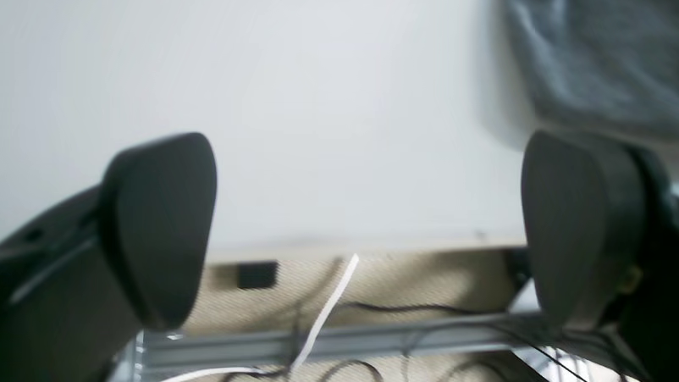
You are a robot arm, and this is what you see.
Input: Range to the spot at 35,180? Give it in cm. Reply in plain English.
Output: Along the camera's viewing axis, the spot at 35,180 is 20 centimeters out.
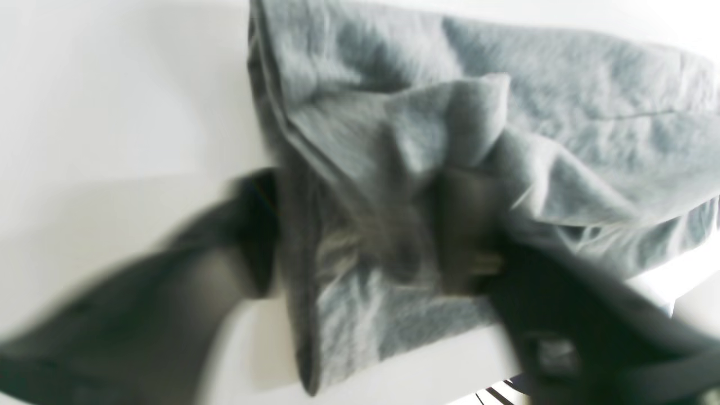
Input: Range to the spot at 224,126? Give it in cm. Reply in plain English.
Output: Along the camera's viewing axis, the spot at 224,126 is 11 centimeters out.
